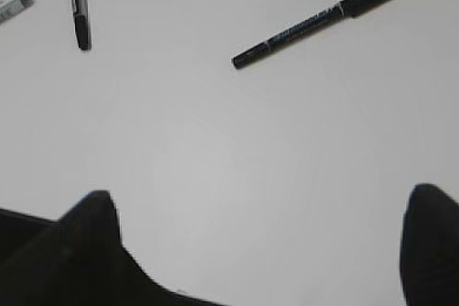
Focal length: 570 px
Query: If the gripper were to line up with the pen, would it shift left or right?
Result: right
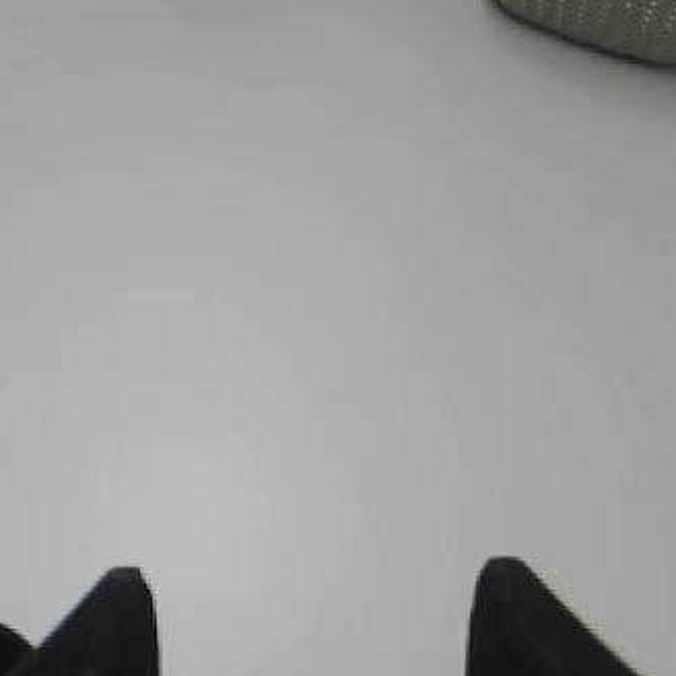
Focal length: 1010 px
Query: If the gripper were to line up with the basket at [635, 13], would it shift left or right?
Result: right
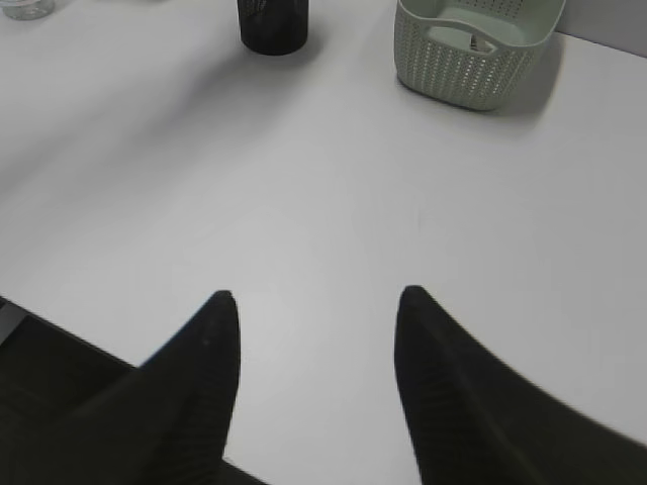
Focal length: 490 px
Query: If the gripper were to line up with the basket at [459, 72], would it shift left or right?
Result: right
